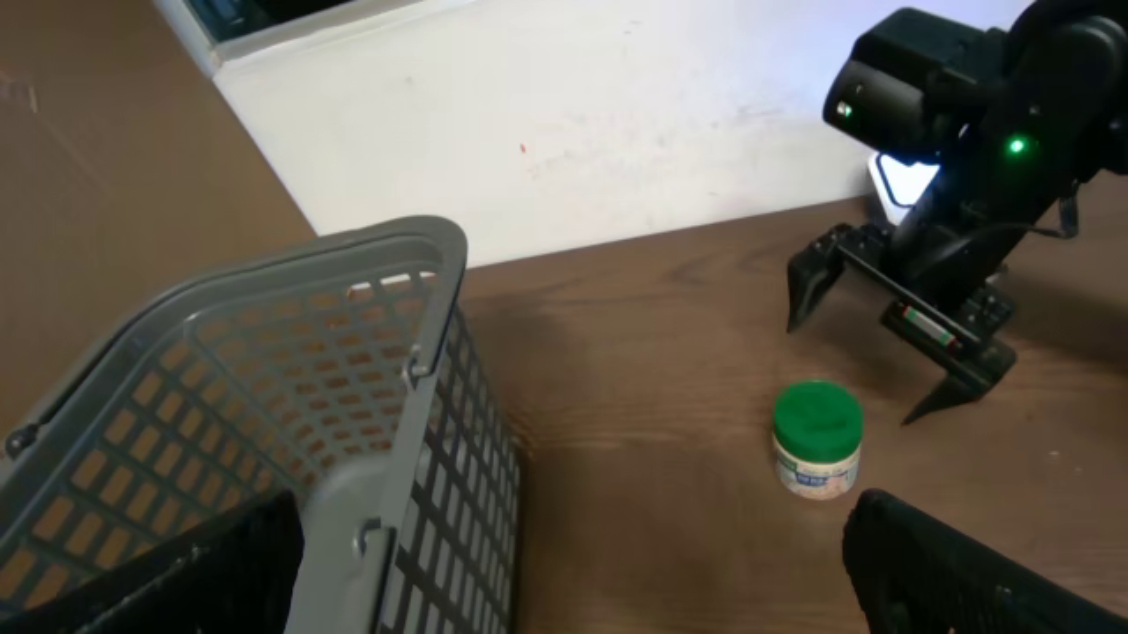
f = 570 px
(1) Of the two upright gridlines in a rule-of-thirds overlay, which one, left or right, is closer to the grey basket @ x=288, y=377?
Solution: left
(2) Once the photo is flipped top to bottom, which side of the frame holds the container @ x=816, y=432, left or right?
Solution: right
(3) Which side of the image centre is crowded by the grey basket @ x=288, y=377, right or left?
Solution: left
